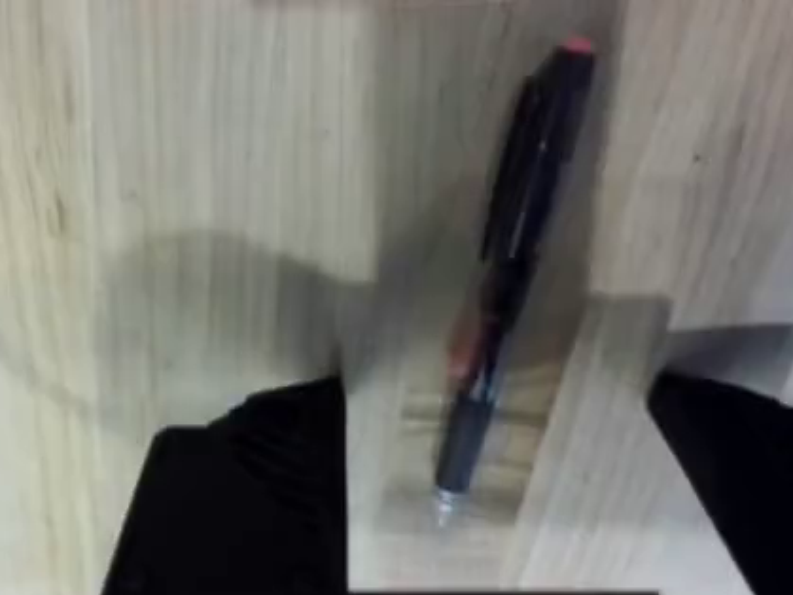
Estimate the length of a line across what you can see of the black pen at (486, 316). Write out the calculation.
Real span: about 13.0 cm
Opposite edges: (435, 484), (570, 41)
Span in pixels = sqrt((570 - 435)^2 + (484 - 41)^2) = 463 px
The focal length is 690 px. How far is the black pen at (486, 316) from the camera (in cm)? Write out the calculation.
Depth = focal length * real span / span in pixels = 690 * 13.0 / 463 = 19.4 cm
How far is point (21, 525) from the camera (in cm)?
23.4
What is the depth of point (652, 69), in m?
0.165
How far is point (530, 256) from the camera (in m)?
0.183
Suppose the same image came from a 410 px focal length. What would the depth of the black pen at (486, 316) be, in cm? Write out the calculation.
Depth = focal length * real span / span in pixels = 410 * 13.0 / 463 = 11.5 cm
